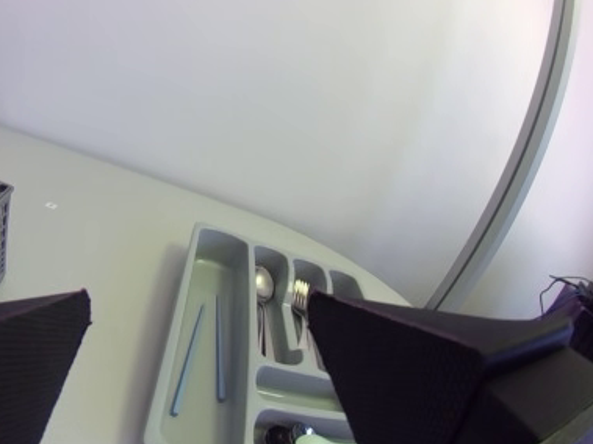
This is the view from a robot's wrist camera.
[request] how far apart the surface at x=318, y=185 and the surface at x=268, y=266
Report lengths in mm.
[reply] about 332 millimeters
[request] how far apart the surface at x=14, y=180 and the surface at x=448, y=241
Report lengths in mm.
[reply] about 1040 millimeters
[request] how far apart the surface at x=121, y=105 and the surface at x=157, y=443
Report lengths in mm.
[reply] about 684 millimeters
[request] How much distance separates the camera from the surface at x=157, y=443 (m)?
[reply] about 0.218 meters
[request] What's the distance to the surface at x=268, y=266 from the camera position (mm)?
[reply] about 544 millimeters
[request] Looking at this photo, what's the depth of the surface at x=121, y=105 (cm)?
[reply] about 67.4 centimeters
